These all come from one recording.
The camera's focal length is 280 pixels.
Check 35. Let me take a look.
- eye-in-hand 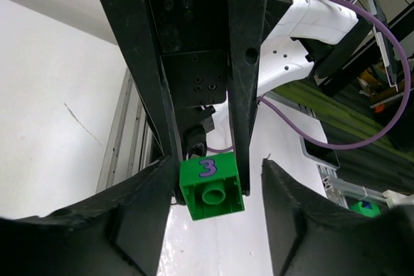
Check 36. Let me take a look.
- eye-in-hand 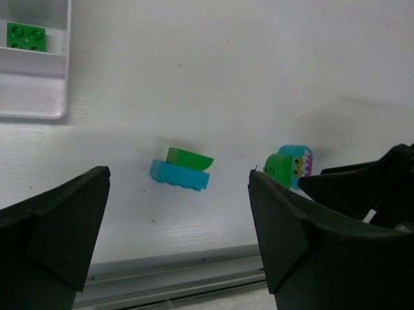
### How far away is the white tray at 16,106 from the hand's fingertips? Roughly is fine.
Roughly 8 inches

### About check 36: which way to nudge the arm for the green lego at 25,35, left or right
Left

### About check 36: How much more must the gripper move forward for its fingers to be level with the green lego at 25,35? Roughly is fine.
Roughly 6 inches

